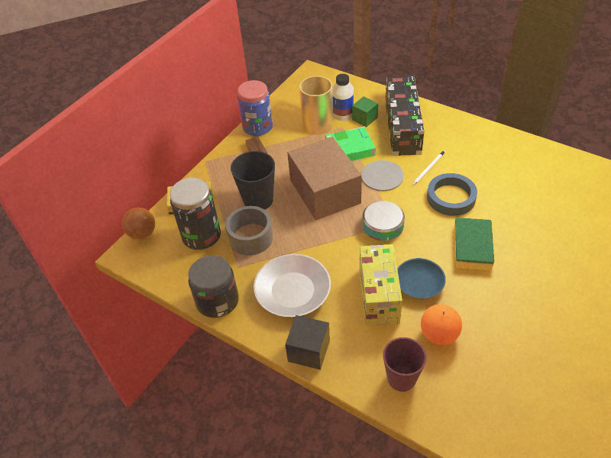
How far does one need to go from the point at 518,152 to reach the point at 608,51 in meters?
2.174

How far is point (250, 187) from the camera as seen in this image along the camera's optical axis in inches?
50.36

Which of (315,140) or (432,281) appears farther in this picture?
(315,140)

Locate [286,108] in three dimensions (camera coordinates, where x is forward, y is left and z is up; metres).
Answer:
(1.575, 0.049, 0.301)

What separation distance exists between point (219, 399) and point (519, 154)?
4.051ft

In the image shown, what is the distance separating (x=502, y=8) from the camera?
3.505m

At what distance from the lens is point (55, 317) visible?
231.5 centimetres

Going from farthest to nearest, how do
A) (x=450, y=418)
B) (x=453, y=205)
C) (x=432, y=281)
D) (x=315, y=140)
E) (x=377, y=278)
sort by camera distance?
(x=315, y=140) > (x=453, y=205) > (x=432, y=281) > (x=377, y=278) > (x=450, y=418)

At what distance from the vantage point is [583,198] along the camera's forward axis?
1326 millimetres

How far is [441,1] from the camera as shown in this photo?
3.580 metres

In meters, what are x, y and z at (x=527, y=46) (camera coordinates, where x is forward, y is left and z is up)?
(2.132, -0.748, 0.617)

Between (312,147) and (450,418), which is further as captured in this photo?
(312,147)

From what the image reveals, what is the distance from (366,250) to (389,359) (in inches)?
8.29

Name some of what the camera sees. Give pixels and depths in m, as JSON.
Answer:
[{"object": "ball", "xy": [138, 223], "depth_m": 1.269}, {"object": "box", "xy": [404, 116], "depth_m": 1.417}]

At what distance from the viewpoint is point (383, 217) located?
127.3cm

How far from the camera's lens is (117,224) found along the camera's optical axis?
1662 mm

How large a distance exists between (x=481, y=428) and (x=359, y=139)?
698 mm

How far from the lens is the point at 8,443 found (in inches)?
79.09
